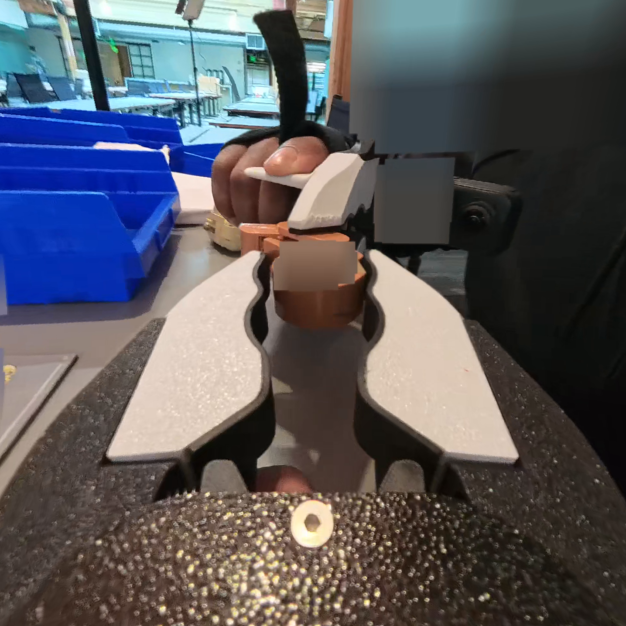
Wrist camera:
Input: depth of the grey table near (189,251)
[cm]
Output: 42.8
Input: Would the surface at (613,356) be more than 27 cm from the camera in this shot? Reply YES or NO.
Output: NO
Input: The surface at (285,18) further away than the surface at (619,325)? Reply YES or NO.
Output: NO
